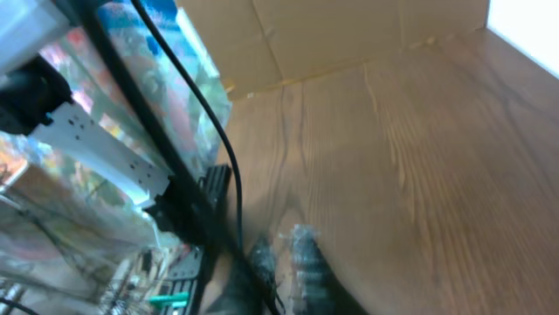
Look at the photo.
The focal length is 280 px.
Q: Pixel (314,82) — depth, in centimetres? Digits only.
A: 91.0
Q: What distance separates pixel (277,199) from the camera, in centimetres? Digits only.
A: 61.8
Q: Is pixel (411,33) further back in the scene than pixel (210,100)?
A: No.
Q: Less than 27 centimetres between the lens and pixel (381,283)?
A: No.
